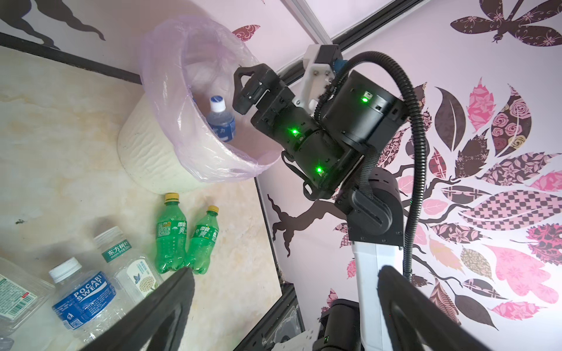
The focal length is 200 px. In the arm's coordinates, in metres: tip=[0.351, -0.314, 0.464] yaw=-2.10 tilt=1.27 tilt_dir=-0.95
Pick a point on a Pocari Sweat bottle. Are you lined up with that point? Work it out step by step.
Pocari Sweat bottle: at (219, 118)
Spot straight below the gripper: (66, 300)
Gap right in the picture ≈ 0.073 m
Gap up in the picture ≈ 0.308 m
Picture right, in the arm's axes = (cos(yaw), sin(yaw)) = (cos(-2.10), sin(-2.10)) = (-0.505, -0.863)
Picture up, in the arm's axes = (-sin(yaw), cos(yaw)) = (0.863, -0.505)
Move = gap right * picture right + gap up * picture up = 0.073 * (-0.505, -0.863) + 0.308 * (0.863, -0.505) = (0.229, -0.219) m
Goal = tip + move = (0.351, -0.314) + (0.229, -0.219) = (0.580, -0.533) m
Length of the move = sqrt(0.229^2 + (-0.219)^2) = 0.317 m
Lined up (within 0.02 m)? 0.317 >= 0.02, so no
